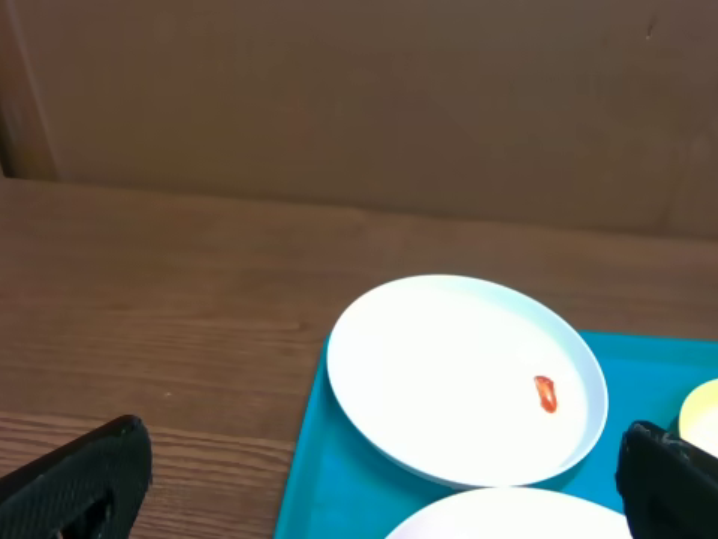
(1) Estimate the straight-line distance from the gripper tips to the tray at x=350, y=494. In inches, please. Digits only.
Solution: 7.6
